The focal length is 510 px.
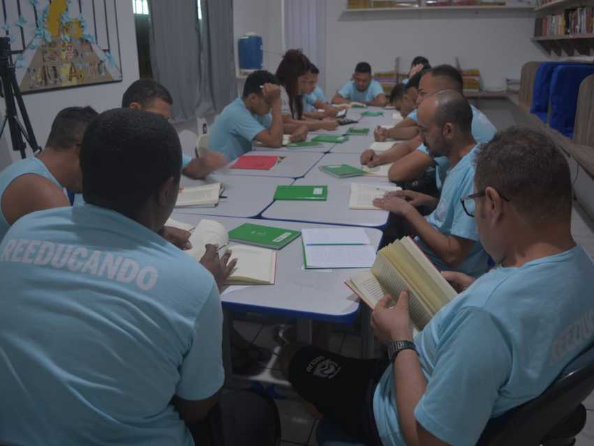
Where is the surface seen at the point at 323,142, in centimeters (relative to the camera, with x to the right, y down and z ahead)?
(18, -56, 358)

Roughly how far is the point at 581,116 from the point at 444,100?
1.58 metres

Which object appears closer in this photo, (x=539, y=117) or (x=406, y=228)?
(x=406, y=228)

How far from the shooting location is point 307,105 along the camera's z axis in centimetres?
541

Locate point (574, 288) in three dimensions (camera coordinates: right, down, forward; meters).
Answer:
(0.46, 0.11, 0.86)

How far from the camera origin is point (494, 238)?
967mm

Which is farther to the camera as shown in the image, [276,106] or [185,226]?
[276,106]

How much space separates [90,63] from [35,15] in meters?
0.53

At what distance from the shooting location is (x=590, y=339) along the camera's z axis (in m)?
0.88

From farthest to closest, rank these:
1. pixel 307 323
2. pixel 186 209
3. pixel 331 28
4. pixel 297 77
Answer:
pixel 331 28 > pixel 297 77 > pixel 186 209 > pixel 307 323

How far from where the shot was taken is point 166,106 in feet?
7.98

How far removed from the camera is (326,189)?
2.32m

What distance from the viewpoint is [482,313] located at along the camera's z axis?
82 cm

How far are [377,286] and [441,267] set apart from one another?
64 centimetres

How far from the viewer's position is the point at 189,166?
8.55 ft

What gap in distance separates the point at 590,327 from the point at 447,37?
631 cm

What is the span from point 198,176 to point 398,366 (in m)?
1.82

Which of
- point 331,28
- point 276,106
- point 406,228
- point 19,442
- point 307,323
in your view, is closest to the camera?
point 19,442

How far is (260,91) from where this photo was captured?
3.29 meters

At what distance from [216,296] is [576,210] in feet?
13.3

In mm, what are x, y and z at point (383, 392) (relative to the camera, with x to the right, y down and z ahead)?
(184, 361, 1093)

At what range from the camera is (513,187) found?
3.04 feet

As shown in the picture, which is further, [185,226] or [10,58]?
[10,58]
